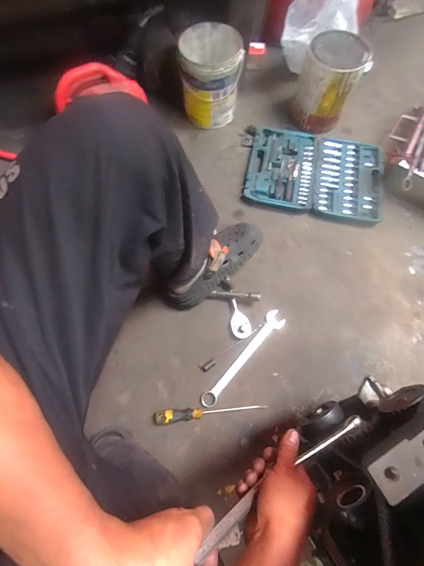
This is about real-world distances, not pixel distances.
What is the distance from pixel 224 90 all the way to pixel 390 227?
0.628m

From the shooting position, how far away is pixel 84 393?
0.354m

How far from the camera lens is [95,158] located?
0.263 meters

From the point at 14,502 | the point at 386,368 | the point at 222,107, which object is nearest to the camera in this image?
the point at 14,502

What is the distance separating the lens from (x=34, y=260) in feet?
0.961

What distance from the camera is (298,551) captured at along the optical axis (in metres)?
0.271

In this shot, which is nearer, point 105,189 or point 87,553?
point 87,553

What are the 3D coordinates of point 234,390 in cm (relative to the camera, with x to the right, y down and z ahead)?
(5.4, 25.0, 68.1)

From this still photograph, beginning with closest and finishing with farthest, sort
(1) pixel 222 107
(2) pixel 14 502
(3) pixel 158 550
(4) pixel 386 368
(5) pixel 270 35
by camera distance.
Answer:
(2) pixel 14 502
(3) pixel 158 550
(4) pixel 386 368
(1) pixel 222 107
(5) pixel 270 35

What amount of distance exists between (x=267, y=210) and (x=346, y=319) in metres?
0.373

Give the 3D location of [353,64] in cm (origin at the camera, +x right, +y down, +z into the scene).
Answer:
(39.1, -60.3, 80.3)

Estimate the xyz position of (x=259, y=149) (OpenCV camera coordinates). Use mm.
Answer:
(148, -419, 911)

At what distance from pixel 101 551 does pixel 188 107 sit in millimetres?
1012

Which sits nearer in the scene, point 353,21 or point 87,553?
point 87,553

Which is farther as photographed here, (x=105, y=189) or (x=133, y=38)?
(x=133, y=38)

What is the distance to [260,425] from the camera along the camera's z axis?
2.173ft

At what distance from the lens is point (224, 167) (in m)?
0.916

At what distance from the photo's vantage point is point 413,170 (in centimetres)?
78.3

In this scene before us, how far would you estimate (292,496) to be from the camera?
302mm

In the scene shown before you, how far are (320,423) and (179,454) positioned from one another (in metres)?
0.348

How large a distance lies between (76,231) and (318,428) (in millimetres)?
434

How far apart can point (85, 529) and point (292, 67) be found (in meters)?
1.306

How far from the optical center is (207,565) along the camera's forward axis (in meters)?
0.267
